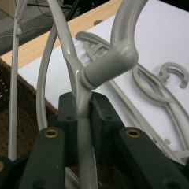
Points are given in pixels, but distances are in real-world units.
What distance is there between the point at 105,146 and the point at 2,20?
77.99 inches

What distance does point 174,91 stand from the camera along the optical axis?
417mm

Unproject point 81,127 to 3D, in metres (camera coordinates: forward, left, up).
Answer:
(0.094, 0.007, -0.018)

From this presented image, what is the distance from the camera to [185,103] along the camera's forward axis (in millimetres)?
401

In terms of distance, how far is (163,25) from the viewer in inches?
22.69

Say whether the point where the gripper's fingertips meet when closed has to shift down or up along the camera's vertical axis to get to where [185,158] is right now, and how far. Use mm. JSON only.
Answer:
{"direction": "down", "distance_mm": 103}

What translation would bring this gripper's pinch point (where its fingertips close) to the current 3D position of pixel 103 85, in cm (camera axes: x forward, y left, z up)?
(28.5, -2.8, 2.8)

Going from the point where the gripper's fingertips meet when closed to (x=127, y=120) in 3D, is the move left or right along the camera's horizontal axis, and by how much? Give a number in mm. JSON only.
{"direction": "right", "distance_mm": 72}

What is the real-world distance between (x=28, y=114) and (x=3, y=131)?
0.055m

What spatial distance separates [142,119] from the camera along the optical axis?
1.176 feet

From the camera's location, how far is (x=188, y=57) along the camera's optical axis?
0.496 metres

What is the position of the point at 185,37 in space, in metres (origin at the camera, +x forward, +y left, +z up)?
(0.548, -0.264, 0.169)

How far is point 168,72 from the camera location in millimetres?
453

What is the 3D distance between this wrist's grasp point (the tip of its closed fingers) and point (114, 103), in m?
0.264

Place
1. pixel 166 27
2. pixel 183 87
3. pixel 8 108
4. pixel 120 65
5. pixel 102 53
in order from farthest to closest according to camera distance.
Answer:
pixel 166 27 > pixel 102 53 > pixel 183 87 > pixel 8 108 > pixel 120 65

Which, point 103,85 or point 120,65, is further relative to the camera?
point 103,85

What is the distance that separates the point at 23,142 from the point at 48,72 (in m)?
0.180

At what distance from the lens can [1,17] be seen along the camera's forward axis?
1.647m

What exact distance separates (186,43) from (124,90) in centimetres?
26.7

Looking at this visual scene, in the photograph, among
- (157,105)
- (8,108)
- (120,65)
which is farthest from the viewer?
(157,105)

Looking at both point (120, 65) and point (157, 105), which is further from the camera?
point (157, 105)

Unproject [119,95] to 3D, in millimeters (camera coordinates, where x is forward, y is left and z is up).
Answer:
(381, -52, -2)

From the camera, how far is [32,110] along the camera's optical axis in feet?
0.914

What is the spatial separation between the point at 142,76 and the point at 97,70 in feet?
1.160

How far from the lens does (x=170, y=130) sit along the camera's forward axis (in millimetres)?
355

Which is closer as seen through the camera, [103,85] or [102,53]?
[103,85]

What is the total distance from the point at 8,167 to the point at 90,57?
406 millimetres
